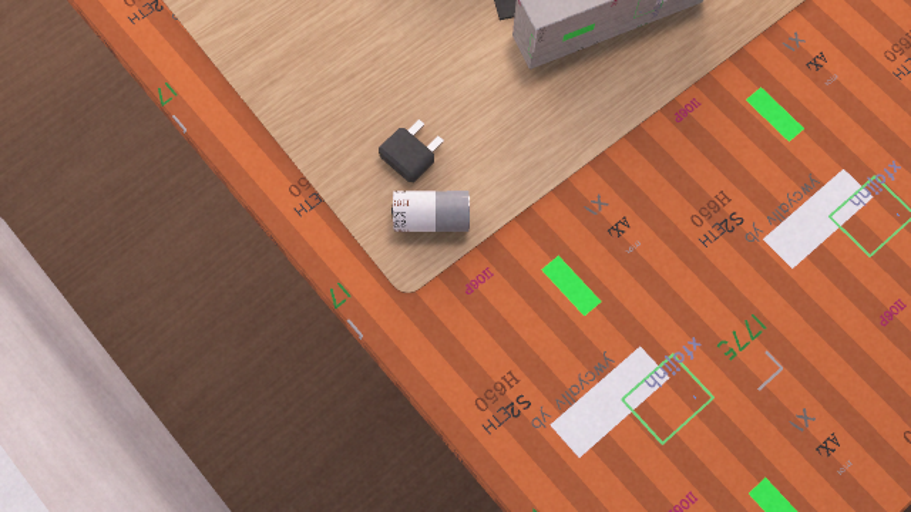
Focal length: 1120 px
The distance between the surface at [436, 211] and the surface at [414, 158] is 5.6 centimetres.
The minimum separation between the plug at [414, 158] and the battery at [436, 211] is 1.4 centimetres.
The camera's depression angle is 71°.
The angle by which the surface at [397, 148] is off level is 1°.
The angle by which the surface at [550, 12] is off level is 0°.
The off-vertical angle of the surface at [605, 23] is 0°.
